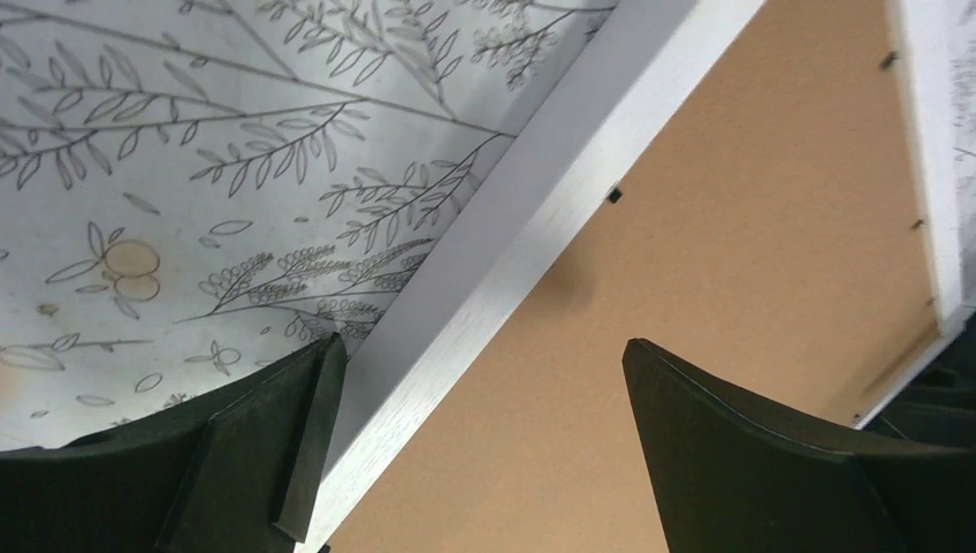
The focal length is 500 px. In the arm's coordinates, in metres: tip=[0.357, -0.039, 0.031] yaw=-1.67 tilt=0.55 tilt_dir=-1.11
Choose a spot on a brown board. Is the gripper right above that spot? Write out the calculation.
Brown board: pixel (750, 259)
Spot straight below the gripper: (483, 344)
Error right in the image ~ 0.126 m
Error up in the image ~ -0.007 m (measured parallel to the ground, though from here the point appears above the landing spot)
Image right, in the arm's axes = (cos(yaw), sin(yaw)) = (cos(-1.67), sin(-1.67)) = (-0.099, -0.995)
Image up, in the arm's axes = (-sin(yaw), cos(yaw)) = (0.995, -0.099)
Move = error right * image right + error up * image up = 0.126 * (-0.099, -0.995) + (-0.007) * (0.995, -0.099) = (-0.019, -0.125) m
Target = tip + move = (0.357, -0.039) + (-0.019, -0.125) = (0.338, -0.164) m
Distance to move = sqrt((-0.019)**2 + (-0.125)**2) = 0.126 m
Lined up (within 0.02 m)? 0.126 >= 0.02, so no
